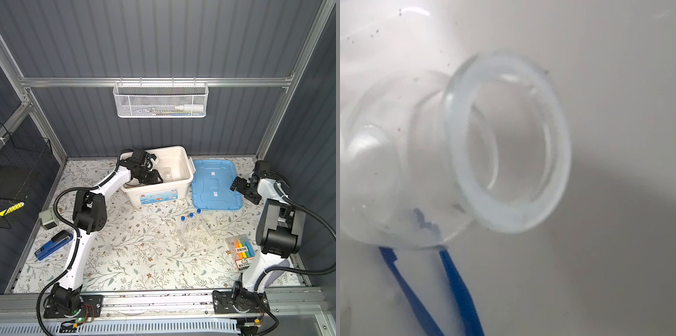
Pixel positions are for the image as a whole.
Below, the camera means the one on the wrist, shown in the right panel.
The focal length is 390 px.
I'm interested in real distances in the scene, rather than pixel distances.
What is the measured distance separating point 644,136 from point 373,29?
0.105 metres

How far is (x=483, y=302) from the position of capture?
0.179 meters

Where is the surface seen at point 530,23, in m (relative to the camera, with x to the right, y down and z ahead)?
(0.006, -0.048, 0.155)

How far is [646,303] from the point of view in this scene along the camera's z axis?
190mm

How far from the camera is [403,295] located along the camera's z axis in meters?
0.148

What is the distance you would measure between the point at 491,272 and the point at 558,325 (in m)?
0.052

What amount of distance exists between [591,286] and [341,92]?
144 millimetres

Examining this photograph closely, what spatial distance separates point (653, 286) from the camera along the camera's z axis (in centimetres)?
18.4

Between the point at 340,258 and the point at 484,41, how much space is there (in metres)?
0.098

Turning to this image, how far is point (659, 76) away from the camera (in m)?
0.144

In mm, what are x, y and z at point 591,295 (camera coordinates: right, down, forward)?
(38, 59, 210)

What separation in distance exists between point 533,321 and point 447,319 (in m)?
0.053

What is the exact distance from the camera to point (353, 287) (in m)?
0.132

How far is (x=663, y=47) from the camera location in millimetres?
140

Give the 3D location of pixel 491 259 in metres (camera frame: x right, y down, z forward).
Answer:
(-0.008, 0.040, 0.186)

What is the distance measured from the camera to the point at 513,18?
157mm

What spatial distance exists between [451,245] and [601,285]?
2.97 inches

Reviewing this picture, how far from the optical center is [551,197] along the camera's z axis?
3.53 inches
